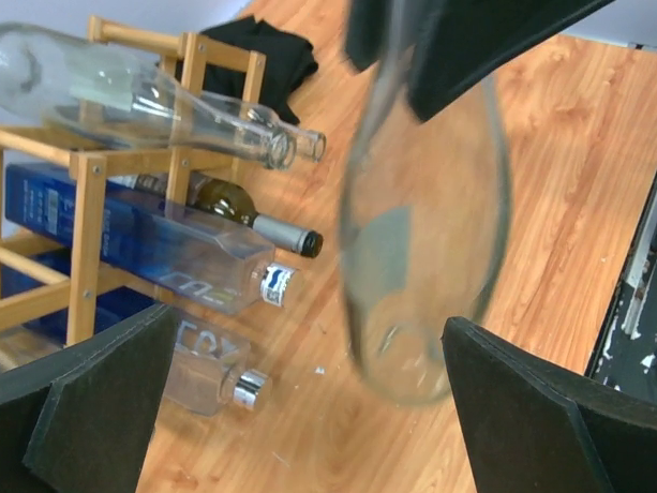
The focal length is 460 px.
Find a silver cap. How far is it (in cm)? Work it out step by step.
Location: (252, 381)
Opposite edges: (241, 405), (257, 371)
Span in the image = √((257 - 241)² + (405 - 371)²) = 38 px
Physical span ≈ 3.1 cm
Distance from the camera = focal length · physical span / span in the image = 460 · 3.1 / 38 = 37.5 cm
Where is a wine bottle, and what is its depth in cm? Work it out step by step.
Location: (72, 83)
Opposite edges: (118, 147), (148, 59)
Span in the image = √((148 - 118)² + (147 - 59)²) = 93 px
Physical span ≈ 7.9 cm
Distance from the camera = focal length · physical span / span in the image = 460 · 7.9 / 93 = 39.1 cm
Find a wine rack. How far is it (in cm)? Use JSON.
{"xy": [94, 163], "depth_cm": 34.6}
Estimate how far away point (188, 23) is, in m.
0.779
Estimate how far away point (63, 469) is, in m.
0.085
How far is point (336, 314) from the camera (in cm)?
51.0
